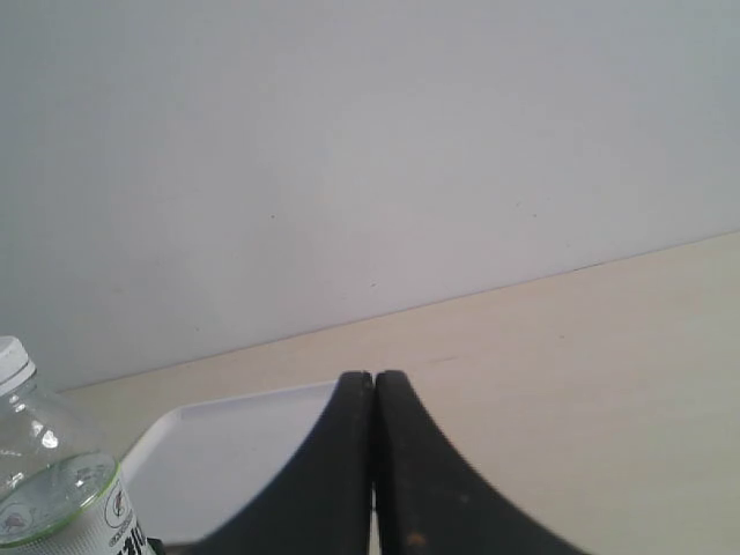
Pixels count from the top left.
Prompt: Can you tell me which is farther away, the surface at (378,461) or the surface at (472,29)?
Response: surface at (472,29)

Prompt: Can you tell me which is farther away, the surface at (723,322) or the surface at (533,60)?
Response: surface at (533,60)

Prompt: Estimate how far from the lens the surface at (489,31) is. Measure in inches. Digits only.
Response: 22.2

